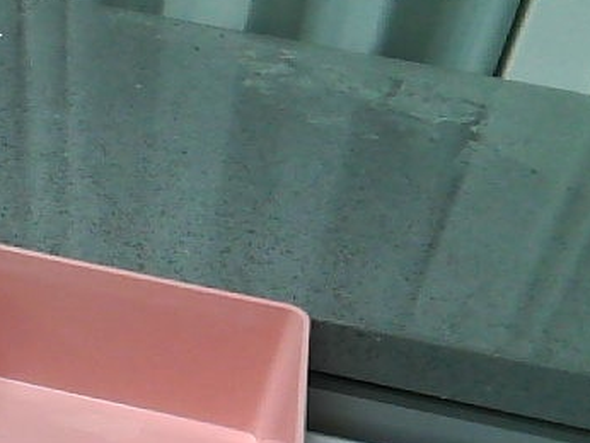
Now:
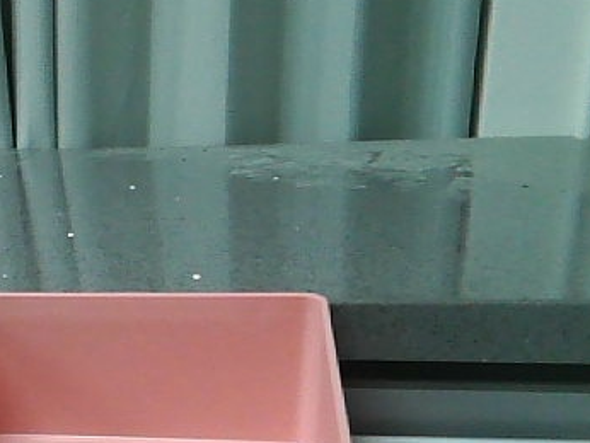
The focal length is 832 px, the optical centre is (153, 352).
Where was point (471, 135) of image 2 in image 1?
[498, 73]
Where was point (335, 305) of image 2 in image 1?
[316, 321]
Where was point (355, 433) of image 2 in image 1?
[307, 435]
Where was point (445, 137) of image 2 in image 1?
[472, 70]
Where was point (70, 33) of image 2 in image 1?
out of view
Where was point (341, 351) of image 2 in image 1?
[313, 362]
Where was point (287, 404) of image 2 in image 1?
[250, 400]
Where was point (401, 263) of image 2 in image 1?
[390, 269]
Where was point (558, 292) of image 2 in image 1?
[530, 345]
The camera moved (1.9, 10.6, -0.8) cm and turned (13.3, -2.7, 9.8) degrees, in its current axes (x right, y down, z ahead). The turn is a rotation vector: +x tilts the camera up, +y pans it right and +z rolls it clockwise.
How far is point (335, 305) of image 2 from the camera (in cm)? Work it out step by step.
Match in image 1: (316, 321)
Lens distortion: small
Corrected for the turn = (316, 321) rotated by (-13.3, 2.7, -9.8) degrees = (369, 484)
Parallax in y = 484 − 305 = 179 px
Pixels from centre = 484 − 352 = 132 px
Depth = (focal length × move down − pixels from centre × move ahead) / parallax = (832 × 10.6 − 132 × (-0.8)) / 179 = (8819.2 − (-105.6)) / 179 = 8924.8 / 179 = 49.9 cm
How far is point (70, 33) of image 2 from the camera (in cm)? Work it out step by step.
Match in image 1: out of view, so can't triangulate
Depth by eye ≈ 105.4 cm
